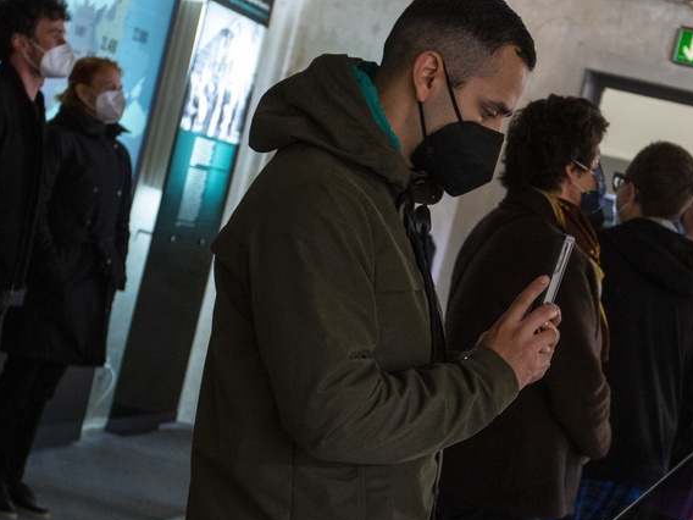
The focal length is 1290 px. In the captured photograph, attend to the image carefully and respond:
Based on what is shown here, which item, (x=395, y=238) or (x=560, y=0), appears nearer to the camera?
(x=395, y=238)

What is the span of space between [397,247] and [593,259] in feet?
5.96

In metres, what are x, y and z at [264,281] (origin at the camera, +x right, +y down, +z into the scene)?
(-0.10, 0.03, 1.61)

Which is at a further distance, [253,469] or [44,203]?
[44,203]

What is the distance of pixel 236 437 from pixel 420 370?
258 millimetres

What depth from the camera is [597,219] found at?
4.52m

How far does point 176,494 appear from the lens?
5840mm

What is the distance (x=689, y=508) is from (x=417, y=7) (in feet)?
4.82

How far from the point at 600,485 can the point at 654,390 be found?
13.8 inches

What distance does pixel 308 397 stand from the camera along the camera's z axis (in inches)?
61.9

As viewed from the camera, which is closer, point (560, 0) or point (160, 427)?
point (160, 427)

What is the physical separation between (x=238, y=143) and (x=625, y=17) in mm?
2963

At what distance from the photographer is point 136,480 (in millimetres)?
5916

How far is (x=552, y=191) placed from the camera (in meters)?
3.22

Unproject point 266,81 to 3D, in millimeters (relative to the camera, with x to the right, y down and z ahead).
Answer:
(-469, -1054, 7696)

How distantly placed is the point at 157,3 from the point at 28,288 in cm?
193

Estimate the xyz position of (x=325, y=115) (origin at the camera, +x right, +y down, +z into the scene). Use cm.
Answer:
(-3, -19, 170)

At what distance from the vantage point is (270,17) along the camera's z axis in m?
7.36

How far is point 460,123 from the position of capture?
181cm

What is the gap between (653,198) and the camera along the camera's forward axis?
4.18 metres

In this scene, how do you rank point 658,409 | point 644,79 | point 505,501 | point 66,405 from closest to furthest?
point 505,501 → point 658,409 → point 66,405 → point 644,79

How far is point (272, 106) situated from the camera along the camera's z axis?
69.7 inches

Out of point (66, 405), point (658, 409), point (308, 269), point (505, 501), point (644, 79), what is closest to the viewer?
point (308, 269)
